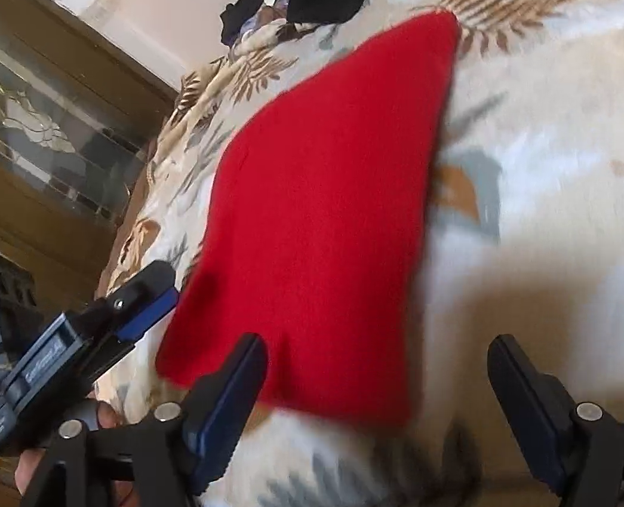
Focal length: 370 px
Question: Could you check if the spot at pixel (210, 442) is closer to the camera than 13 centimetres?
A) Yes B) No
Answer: A) Yes

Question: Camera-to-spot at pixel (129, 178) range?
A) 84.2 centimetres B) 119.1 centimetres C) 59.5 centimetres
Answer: B) 119.1 centimetres

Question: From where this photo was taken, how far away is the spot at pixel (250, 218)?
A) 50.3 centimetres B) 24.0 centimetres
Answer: B) 24.0 centimetres

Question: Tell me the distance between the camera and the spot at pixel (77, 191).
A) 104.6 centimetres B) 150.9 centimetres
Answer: A) 104.6 centimetres

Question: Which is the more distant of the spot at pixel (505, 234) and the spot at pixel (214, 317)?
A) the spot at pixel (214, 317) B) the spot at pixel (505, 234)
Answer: A) the spot at pixel (214, 317)

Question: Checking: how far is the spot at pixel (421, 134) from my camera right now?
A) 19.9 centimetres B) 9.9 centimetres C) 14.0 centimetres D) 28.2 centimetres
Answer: A) 19.9 centimetres

